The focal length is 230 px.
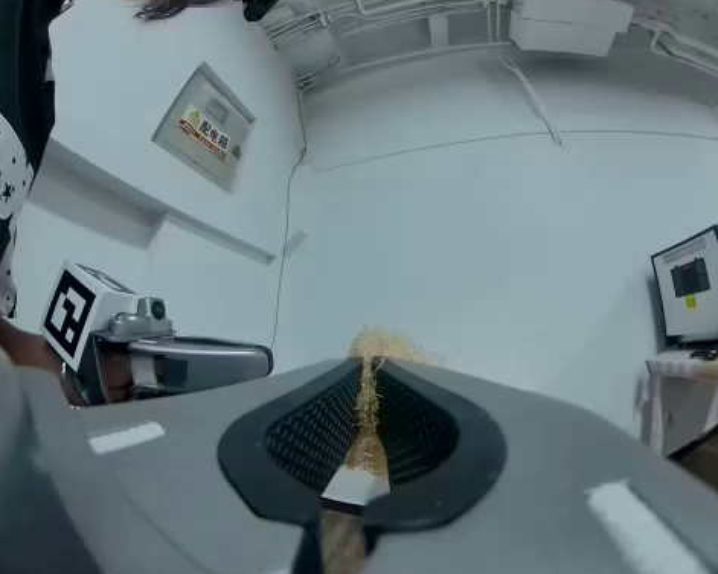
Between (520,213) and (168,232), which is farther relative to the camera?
(520,213)

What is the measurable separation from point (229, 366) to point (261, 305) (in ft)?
3.956

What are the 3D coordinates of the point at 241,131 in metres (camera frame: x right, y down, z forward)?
(-0.700, -0.876, 1.063)

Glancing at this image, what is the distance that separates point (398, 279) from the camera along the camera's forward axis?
1.202 metres

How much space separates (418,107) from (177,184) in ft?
5.290

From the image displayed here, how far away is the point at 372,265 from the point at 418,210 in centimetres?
40.7

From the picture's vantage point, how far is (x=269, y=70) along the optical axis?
3.852 ft

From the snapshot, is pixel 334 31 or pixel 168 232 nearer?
pixel 168 232

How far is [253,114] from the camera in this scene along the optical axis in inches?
43.56

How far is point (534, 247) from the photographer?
3.196 ft

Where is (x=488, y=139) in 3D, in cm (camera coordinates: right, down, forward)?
(81.6, -89.2, 112.1)

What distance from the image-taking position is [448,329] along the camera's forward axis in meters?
1.075

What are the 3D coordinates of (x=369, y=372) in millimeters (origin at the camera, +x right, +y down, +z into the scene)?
(5, 43, 114)

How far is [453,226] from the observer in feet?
3.737

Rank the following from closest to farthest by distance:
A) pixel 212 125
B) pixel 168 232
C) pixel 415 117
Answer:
pixel 168 232, pixel 212 125, pixel 415 117

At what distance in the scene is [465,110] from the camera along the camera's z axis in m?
1.198

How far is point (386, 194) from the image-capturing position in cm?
130.9

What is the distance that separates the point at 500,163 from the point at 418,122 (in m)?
0.647

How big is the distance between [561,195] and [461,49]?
1458 mm

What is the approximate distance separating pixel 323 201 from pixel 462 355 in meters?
1.231

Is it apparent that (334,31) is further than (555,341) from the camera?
Yes

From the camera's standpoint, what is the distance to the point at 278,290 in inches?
55.24

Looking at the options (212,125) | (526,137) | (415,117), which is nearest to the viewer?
(212,125)
